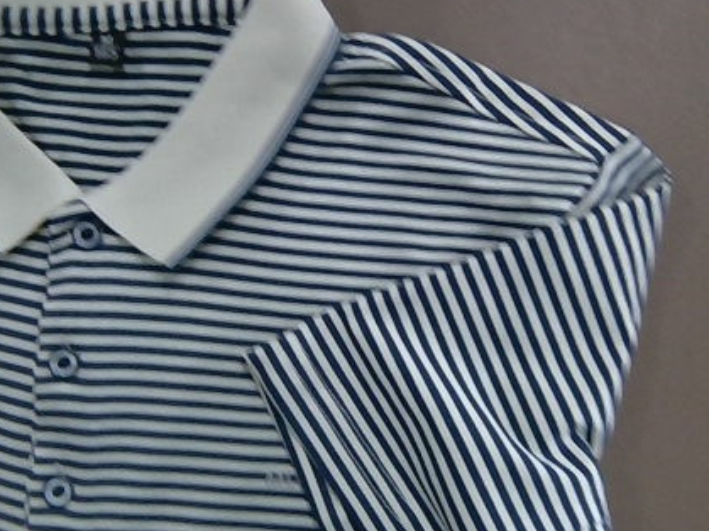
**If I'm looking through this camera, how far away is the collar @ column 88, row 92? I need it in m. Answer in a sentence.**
The depth of the collar @ column 88, row 92 is 0.311 m.

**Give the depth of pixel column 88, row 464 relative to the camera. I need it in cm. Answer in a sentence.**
The estimated depth of pixel column 88, row 464 from the camera is 29.6 cm.

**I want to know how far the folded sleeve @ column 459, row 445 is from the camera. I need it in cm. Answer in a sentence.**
From where the picture was taken, the folded sleeve @ column 459, row 445 is about 27.8 cm away.

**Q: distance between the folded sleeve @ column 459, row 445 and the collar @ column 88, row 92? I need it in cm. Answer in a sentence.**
The estimated distance from the collar @ column 88, row 92 to the folded sleeve @ column 459, row 445 is 19.8 cm.

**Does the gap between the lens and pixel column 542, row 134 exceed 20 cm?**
Yep

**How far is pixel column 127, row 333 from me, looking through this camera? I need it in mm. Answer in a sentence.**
From where the picture was taken, pixel column 127, row 333 is about 301 mm away.

